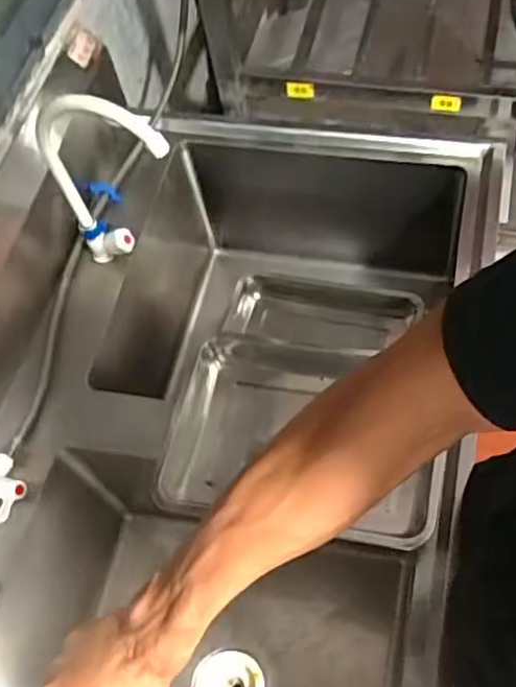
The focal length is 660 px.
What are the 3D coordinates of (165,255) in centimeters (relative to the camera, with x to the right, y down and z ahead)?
(-18.3, -17.1, 142.2)

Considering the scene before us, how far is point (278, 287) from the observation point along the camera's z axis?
1262 millimetres

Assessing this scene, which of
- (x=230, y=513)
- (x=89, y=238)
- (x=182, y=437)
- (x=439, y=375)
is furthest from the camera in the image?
(x=89, y=238)

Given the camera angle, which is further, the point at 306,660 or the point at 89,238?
the point at 89,238

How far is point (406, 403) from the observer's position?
0.349 metres

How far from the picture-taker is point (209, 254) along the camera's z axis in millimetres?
1400

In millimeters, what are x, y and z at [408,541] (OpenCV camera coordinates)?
(179, 234, 739)

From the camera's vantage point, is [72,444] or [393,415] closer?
[393,415]

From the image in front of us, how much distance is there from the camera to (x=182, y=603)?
0.410 meters

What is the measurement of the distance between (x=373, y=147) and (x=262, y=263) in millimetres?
360

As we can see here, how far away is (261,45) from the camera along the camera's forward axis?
1.415 meters

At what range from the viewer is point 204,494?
845 mm

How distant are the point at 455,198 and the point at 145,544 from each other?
78.9 centimetres

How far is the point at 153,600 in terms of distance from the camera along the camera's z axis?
1.411 ft

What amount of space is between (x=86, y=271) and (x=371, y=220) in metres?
0.535

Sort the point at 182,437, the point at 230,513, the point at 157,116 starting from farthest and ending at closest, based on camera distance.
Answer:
the point at 157,116 → the point at 182,437 → the point at 230,513

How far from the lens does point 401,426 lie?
0.354 metres

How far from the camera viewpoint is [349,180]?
3.956ft

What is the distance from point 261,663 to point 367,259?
802mm

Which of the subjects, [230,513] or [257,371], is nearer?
[230,513]

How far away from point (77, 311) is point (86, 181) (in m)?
0.251

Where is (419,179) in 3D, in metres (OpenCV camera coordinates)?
(0.282, -0.276, 1.161)

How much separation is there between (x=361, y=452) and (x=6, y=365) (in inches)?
30.24
